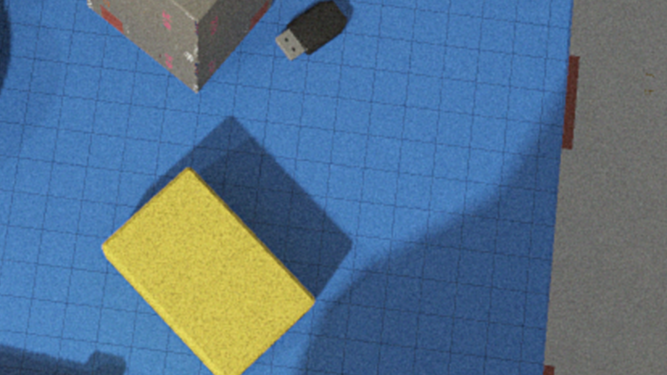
<question>Find which of the surface at x=227, y=230 and the surface at x=616, y=272 lies farther from the camera. Use a full sentence.</question>
<answer>Between the surface at x=227, y=230 and the surface at x=616, y=272, the object deeper in the scene is the surface at x=616, y=272.</answer>
<question>Can you estimate how far the surface at x=227, y=230 is from the surface at x=274, y=168? Round it. Use a full sentence.</question>
<answer>The distance of the surface at x=274, y=168 from the surface at x=227, y=230 is about 6 cm.</answer>
<question>the depth at the surface at x=157, y=208? Round it. Use a full sentence.</question>
<answer>In camera coordinates, the surface at x=157, y=208 has a depth of 72 cm.</answer>
<question>Measure the surface at x=215, y=190 to the surface at x=432, y=261, straight line. Round it. Use a full sentence.</question>
<answer>The distance of the surface at x=215, y=190 from the surface at x=432, y=261 is about 11 cm.</answer>
<question>How far are the surface at x=157, y=208 and the surface at x=36, y=32 from each other? Round it. Use a full sentence.</question>
<answer>The distance of the surface at x=157, y=208 from the surface at x=36, y=32 is about 12 cm.</answer>
<question>Depth of the surface at x=274, y=168 from the viewer? Round it. Use a full sentence.</question>
<answer>The surface at x=274, y=168 is at a depth of 76 cm.</answer>
<question>Please tell me the depth of the surface at x=432, y=261 as seen from the camera. Round it. Use a full sentence.</question>
<answer>Relative to the camera, the surface at x=432, y=261 sits at a depth of 76 cm.</answer>
